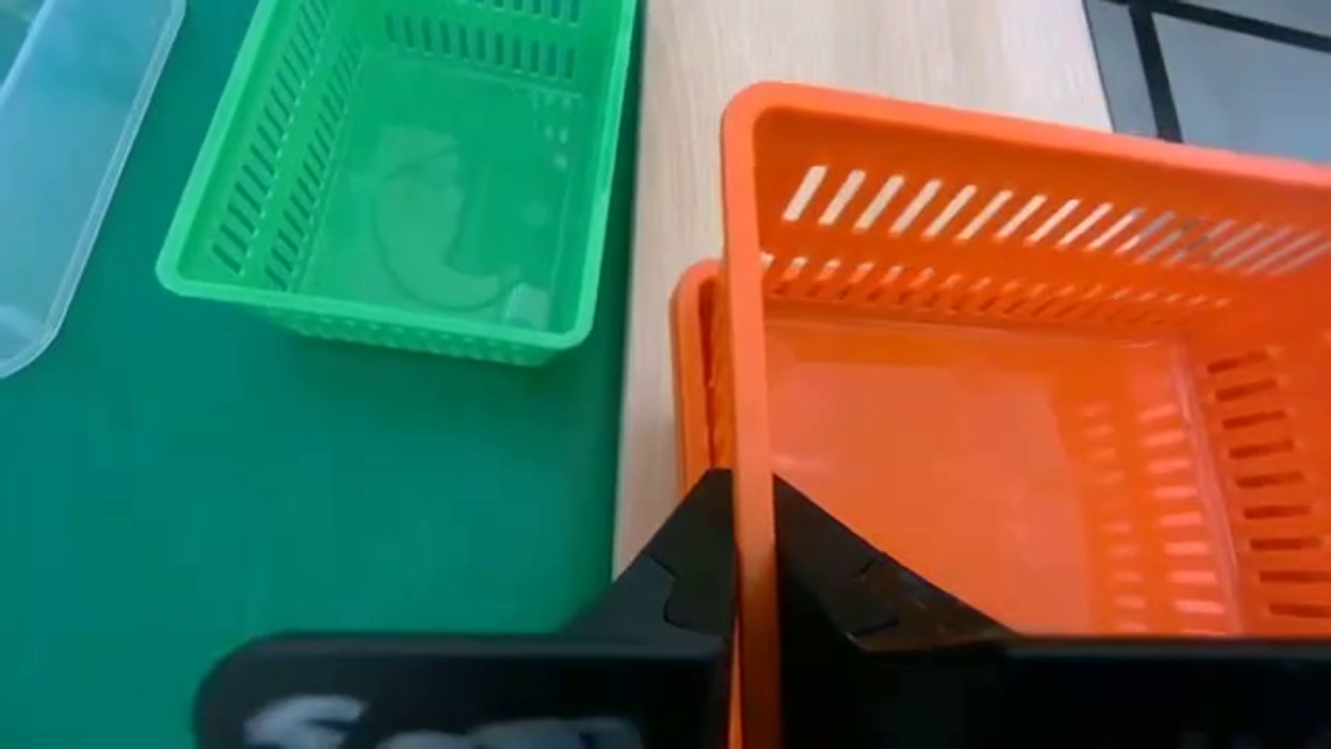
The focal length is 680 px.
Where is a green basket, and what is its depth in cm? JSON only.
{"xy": [389, 219], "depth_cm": 24.9}
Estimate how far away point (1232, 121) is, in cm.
167.3
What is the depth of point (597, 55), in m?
0.263
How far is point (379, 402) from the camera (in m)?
0.228
